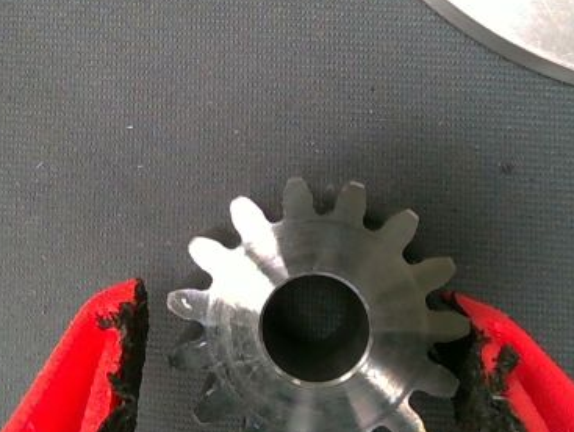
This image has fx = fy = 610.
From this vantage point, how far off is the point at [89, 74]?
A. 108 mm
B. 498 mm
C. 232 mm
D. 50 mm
A. 108 mm
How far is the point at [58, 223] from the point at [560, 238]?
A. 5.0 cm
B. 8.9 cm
B. 8.9 cm
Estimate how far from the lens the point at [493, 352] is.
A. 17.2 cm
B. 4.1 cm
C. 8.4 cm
C. 8.4 cm
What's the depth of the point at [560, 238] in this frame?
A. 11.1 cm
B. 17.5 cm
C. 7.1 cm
A. 11.1 cm
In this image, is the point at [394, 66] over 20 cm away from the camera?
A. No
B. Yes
A. No
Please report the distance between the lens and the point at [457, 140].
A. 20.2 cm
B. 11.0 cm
B. 11.0 cm
